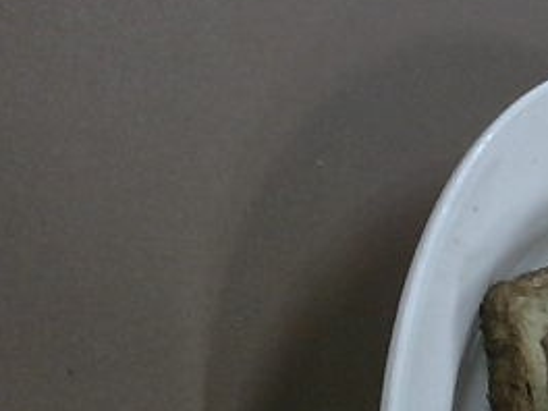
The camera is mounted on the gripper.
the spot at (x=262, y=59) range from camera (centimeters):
23
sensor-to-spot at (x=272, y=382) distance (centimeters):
21
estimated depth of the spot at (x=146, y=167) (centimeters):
20
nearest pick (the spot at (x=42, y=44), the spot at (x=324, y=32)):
spot at (x=42, y=44)
